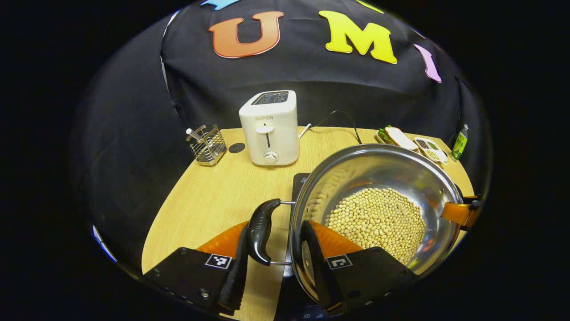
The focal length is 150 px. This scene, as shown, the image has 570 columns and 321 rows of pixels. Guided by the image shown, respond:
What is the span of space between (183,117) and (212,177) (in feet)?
1.549

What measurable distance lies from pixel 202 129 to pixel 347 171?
0.386 m

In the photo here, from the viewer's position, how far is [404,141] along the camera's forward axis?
1.097 ft

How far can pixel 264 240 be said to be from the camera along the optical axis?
0.101 m

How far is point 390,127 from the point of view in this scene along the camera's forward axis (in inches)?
15.53

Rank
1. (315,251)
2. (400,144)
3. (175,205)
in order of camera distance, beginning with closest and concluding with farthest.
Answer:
(315,251)
(175,205)
(400,144)

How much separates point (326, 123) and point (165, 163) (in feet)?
2.455

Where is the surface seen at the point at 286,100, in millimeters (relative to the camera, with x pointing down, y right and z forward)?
(-160, 4, 291)

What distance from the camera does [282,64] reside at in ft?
1.334

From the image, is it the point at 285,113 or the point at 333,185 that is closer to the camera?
the point at 333,185

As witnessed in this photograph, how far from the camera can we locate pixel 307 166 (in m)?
0.341

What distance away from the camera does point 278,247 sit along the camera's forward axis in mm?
186

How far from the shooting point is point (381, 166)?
0.186m

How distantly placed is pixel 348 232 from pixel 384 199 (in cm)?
8.8

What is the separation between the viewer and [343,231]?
0.509 feet

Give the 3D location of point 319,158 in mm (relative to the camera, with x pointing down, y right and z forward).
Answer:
(-12, 91, 360)

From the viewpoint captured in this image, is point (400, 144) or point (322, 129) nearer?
point (400, 144)

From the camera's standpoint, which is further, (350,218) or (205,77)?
(205,77)

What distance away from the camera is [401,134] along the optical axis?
0.362 m

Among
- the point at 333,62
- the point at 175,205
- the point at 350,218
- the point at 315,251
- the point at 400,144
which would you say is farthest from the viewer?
the point at 333,62

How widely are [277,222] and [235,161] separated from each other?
0.219 metres

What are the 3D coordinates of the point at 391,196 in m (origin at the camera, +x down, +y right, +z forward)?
(0.062, 0.177, 0.181)

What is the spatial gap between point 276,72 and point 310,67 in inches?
5.12
